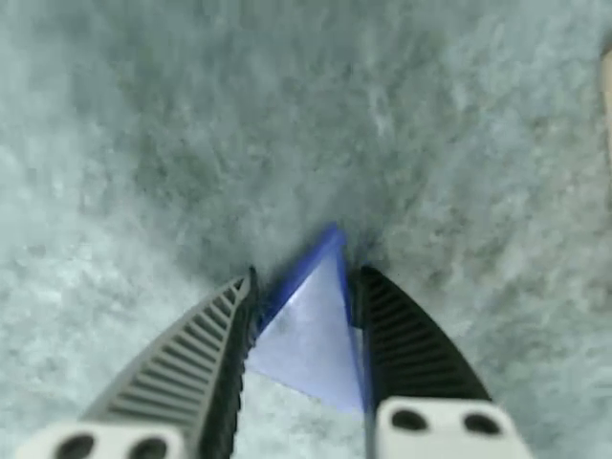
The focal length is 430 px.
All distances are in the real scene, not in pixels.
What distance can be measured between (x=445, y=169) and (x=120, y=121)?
7.5cm

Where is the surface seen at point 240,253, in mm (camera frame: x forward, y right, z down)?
(114, -15, 8)

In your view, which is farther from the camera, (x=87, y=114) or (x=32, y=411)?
(x=32, y=411)

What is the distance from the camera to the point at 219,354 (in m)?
0.093

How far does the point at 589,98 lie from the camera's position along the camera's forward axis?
0.100 m

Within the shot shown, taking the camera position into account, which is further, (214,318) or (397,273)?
(397,273)

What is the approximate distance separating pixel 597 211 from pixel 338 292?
7.4cm

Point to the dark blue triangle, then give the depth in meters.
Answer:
[310, 335], 0.120 meters

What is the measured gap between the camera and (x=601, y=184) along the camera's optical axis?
11.3cm

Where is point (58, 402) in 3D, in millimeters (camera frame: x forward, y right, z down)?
(146, -79, 59)

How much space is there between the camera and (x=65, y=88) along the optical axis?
0.087 m

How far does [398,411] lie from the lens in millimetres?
74

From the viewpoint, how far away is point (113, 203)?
0.335ft

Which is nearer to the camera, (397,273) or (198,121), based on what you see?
(198,121)

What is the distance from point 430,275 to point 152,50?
0.092m

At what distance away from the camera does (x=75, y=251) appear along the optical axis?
109 millimetres

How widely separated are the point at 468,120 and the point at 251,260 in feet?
0.207

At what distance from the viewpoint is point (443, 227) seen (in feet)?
0.382
